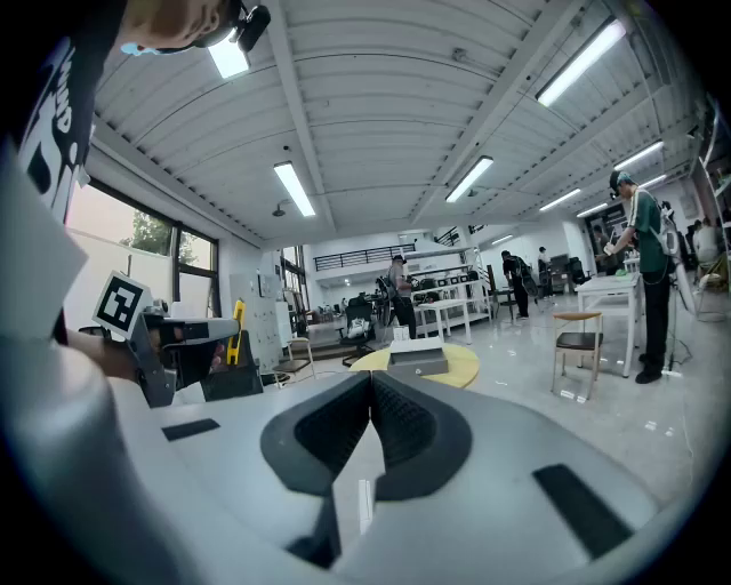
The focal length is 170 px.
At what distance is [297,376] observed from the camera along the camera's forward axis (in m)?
2.67

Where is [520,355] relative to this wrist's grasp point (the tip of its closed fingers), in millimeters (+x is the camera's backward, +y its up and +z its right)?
(-1630, -820, 1976)

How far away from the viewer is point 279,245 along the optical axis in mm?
4042

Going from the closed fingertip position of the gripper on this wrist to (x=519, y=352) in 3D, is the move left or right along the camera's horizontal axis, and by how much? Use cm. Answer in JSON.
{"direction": "right", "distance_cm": 204.5}

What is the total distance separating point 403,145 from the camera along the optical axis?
1.90 m

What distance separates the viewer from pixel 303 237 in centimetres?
404.7

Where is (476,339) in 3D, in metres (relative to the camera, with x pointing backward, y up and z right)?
(-2.739, -0.915, 1.932)

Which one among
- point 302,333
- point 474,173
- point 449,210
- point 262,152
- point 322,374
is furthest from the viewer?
point 302,333

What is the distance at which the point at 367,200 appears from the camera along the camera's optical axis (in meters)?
3.22

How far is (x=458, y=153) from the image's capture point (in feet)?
6.18

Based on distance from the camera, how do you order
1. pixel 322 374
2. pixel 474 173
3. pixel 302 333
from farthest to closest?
pixel 302 333, pixel 322 374, pixel 474 173

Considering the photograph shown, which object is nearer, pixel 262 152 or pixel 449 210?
pixel 262 152

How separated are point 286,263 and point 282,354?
2.67 m

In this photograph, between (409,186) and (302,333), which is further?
(302,333)

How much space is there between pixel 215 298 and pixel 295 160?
2.78 metres

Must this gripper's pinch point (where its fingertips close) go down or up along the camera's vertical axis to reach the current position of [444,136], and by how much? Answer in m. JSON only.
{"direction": "up", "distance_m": 2.073}

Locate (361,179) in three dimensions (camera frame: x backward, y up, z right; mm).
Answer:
(-2554, 1790, -125)

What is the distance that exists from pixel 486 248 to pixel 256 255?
22.369ft

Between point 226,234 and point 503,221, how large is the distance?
7.05 metres

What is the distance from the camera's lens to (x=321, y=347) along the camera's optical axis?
3.63 meters

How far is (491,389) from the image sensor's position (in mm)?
1358

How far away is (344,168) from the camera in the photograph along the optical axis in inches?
87.31

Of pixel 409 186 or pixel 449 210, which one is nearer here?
pixel 409 186

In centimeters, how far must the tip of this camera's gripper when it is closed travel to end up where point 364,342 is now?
270.0

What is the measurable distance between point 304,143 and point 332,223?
7.005ft

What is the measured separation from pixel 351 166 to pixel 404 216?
2305 mm

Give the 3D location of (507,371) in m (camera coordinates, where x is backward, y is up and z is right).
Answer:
(-1.528, -0.939, 1.566)
